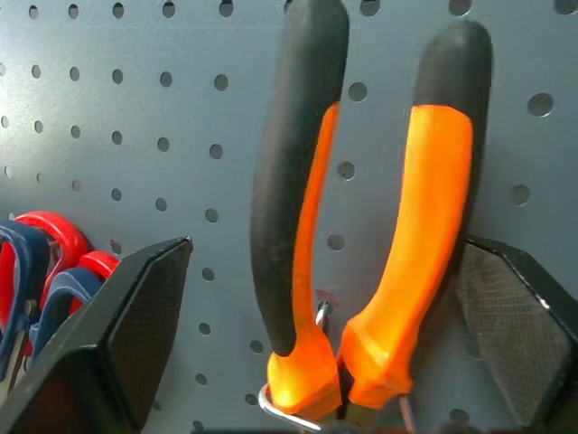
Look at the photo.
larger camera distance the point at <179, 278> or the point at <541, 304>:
point at <179, 278>
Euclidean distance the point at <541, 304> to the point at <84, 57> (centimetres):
17.9
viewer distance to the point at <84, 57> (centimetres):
15.0
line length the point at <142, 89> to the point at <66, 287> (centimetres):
8.7
